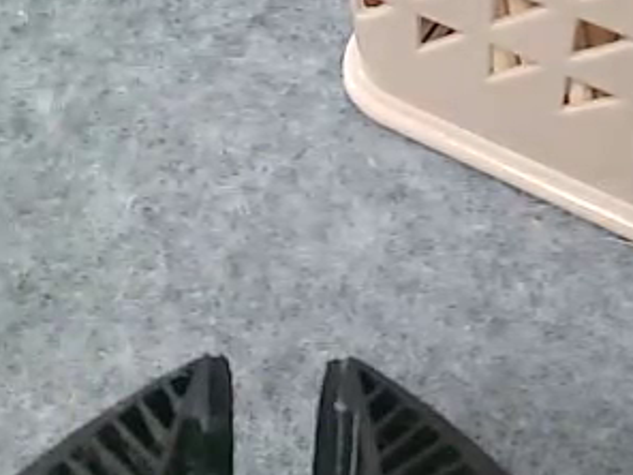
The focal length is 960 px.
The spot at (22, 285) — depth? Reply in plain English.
It's roughly 20.8cm from the lens.

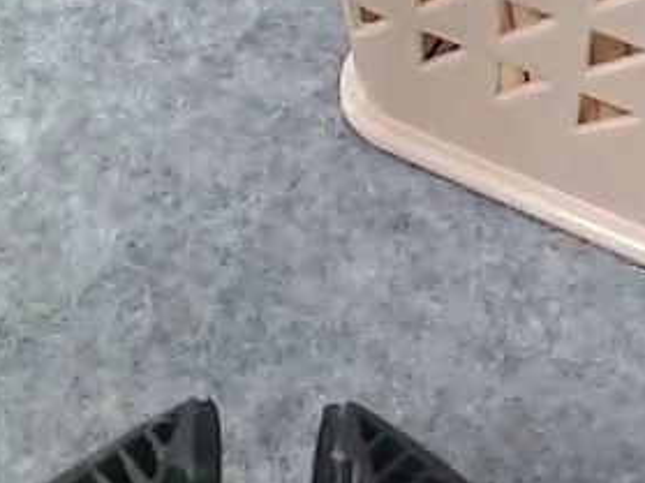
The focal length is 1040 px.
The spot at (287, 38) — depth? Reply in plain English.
It's roughly 23.9cm from the lens.

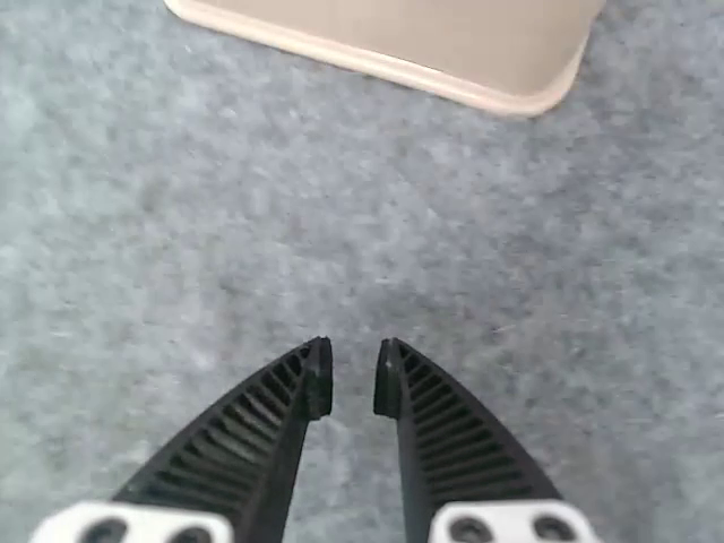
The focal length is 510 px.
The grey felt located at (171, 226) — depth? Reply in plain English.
It's roughly 15.9cm from the lens.

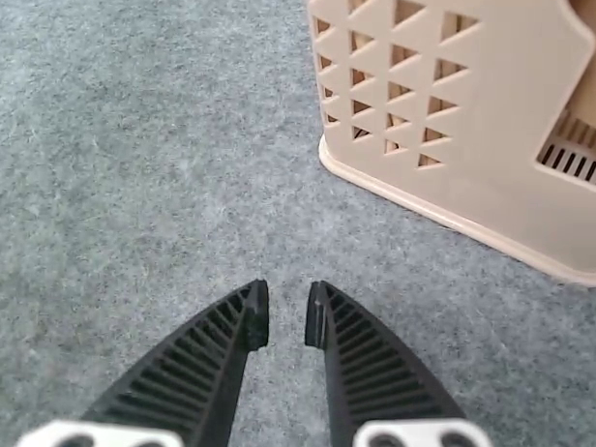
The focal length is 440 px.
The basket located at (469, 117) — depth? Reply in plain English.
It's roughly 14.3cm from the lens.

